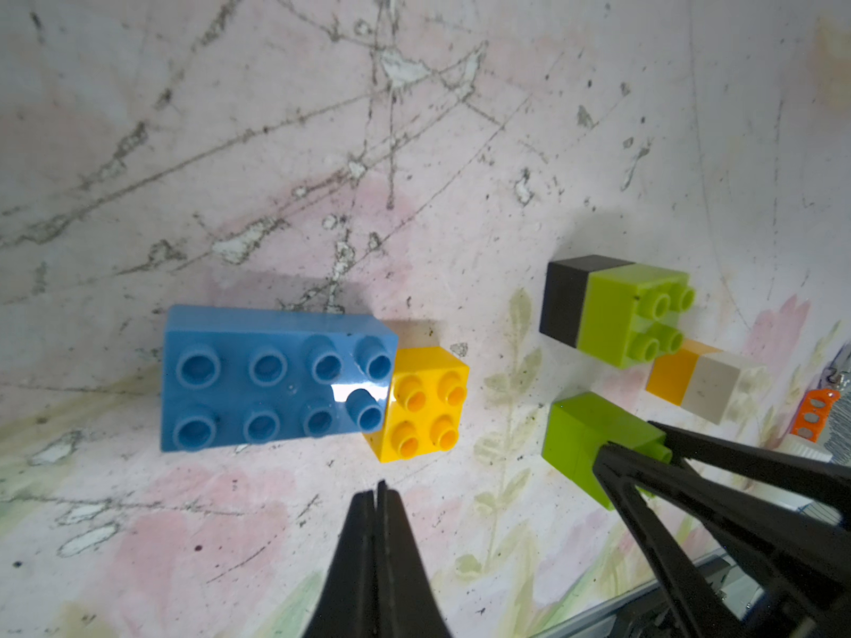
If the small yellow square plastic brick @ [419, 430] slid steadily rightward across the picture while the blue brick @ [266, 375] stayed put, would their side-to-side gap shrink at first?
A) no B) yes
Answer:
A
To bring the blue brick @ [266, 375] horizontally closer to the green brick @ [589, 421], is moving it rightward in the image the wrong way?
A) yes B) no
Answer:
B
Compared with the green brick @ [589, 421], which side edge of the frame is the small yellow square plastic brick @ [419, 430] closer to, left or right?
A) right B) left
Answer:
B
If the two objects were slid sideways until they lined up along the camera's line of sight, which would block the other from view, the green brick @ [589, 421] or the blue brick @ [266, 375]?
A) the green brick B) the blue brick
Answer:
B
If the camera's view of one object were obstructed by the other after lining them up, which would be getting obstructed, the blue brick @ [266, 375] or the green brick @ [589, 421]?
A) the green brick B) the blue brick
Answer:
A
